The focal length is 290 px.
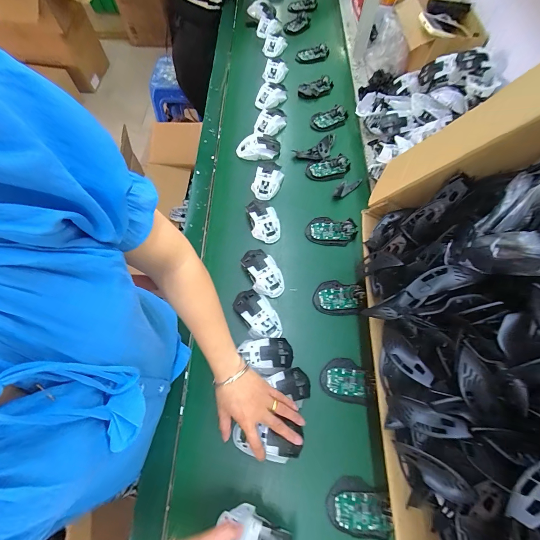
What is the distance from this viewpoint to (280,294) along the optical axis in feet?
1.956

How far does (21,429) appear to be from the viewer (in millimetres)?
179

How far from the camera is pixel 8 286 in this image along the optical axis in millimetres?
169

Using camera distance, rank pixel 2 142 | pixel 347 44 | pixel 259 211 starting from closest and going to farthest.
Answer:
pixel 2 142, pixel 259 211, pixel 347 44

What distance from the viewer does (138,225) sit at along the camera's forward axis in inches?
11.33

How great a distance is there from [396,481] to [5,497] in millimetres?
408

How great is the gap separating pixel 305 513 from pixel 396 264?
0.418m

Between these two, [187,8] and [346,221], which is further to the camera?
[187,8]

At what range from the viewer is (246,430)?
434 mm

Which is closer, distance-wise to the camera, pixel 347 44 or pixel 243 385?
pixel 243 385

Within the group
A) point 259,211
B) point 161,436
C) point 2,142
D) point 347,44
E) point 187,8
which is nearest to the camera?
point 2,142

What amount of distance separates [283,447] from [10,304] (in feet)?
1.405

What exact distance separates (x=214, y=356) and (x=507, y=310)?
1.262 feet

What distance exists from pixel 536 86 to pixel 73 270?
2.133ft

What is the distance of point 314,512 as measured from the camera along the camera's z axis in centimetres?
45.4

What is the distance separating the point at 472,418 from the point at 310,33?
1077mm

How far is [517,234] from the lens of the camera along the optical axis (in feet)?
1.104

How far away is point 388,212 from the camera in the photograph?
0.507 meters

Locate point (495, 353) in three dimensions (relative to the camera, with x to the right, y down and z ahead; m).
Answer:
(0.263, 0.097, 0.333)

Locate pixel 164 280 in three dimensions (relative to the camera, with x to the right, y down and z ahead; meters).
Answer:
(-0.137, 0.013, 0.370)

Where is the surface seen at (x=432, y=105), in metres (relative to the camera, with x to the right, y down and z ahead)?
(0.411, -0.416, 0.723)

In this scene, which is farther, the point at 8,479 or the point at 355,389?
the point at 355,389

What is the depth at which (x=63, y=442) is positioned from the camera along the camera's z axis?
0.652 ft
